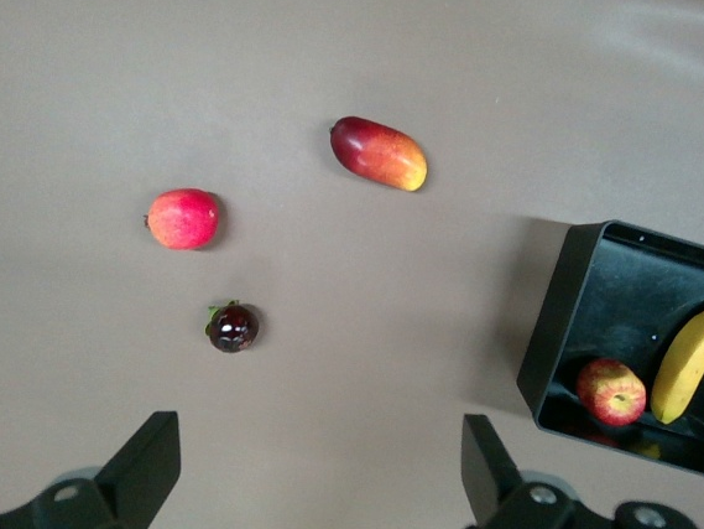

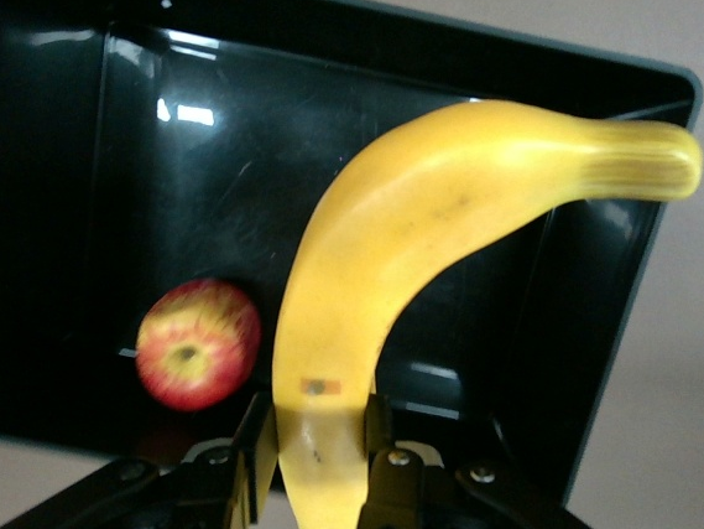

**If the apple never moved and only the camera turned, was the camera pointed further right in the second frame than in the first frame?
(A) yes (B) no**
A

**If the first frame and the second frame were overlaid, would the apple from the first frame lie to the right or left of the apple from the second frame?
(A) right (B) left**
A

